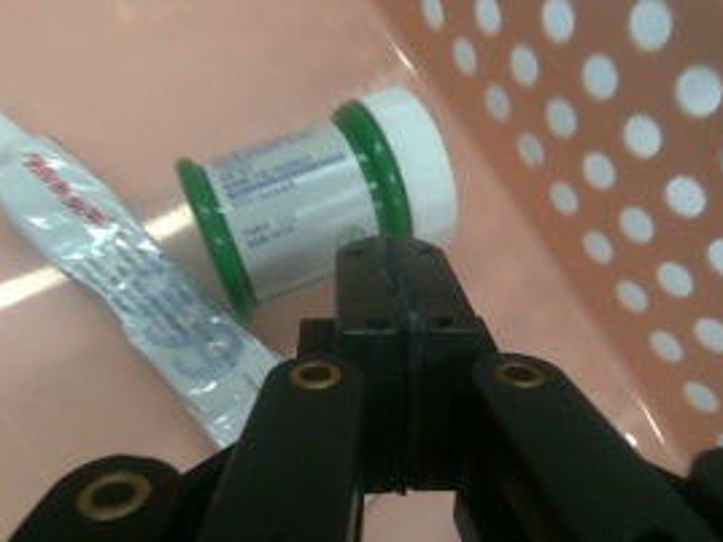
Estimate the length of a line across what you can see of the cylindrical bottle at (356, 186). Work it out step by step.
True size ~ 5.3 cm
Edge pixels: (207, 239), (446, 155)
Size in pixels = sqrt((446 - 207)**2 + (239 - 155)**2) = 253 px
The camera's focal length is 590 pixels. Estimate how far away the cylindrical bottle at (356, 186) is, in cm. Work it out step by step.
Distance from the camera = focal length * true size / size in pixels = 590 * 5.3 / 253 = 12.4 cm
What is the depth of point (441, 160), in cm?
12.5
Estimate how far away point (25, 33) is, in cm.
15.8
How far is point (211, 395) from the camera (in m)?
0.138
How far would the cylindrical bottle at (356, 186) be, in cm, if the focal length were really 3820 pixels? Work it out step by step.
Distance from the camera = focal length * true size / size in pixels = 3820 * 5.3 / 253 = 80.0 cm
